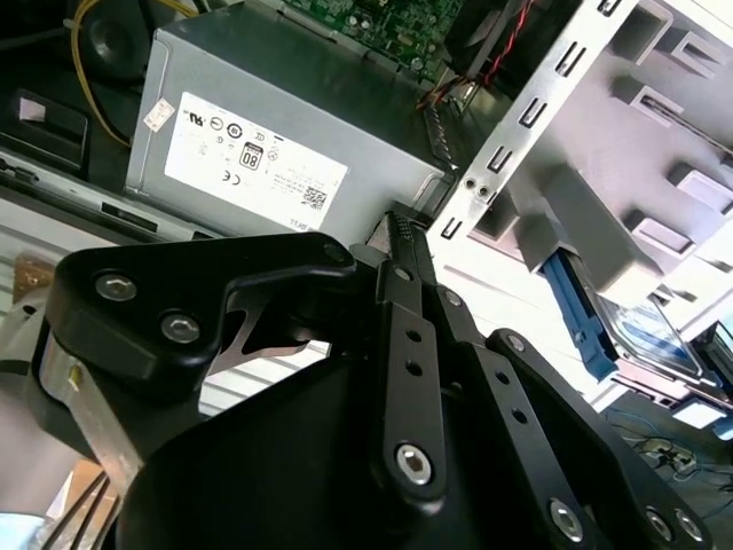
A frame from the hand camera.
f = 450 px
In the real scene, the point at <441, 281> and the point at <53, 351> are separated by 38.1 centimetres, point to point.
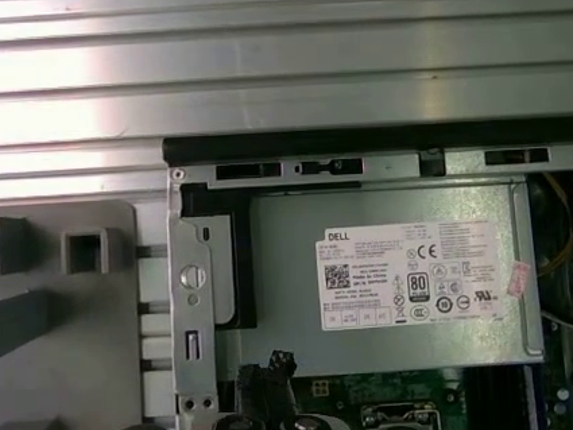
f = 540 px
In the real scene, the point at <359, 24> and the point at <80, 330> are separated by 30.0 centimetres, point to point.
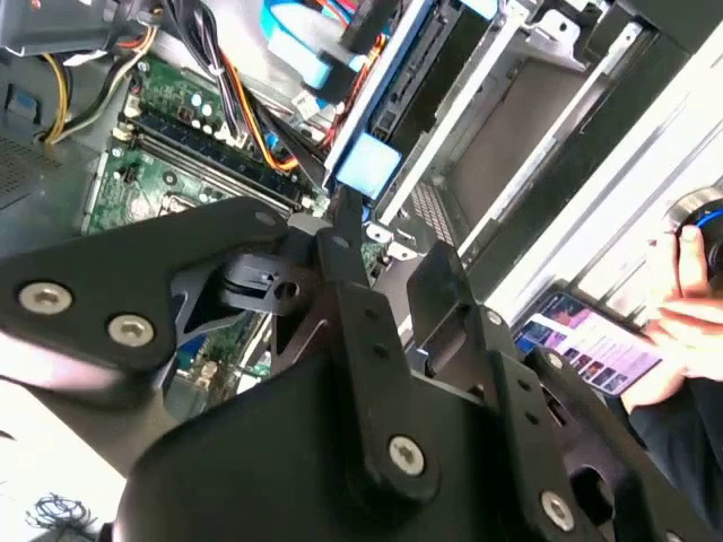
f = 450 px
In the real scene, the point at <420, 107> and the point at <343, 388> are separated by 16.8 centimetres, point to point.
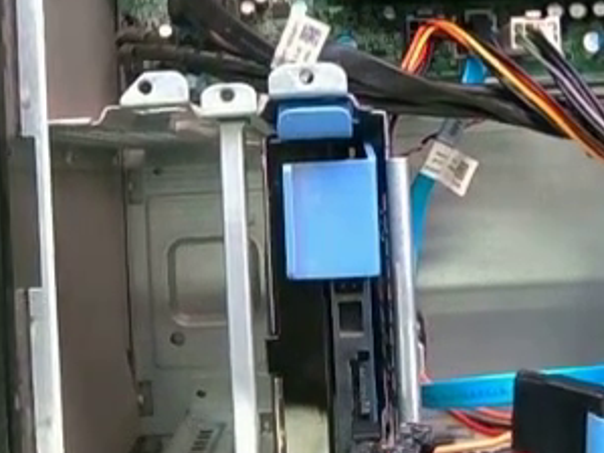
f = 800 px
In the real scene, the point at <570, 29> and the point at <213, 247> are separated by 17.0 centimetres, point to point.
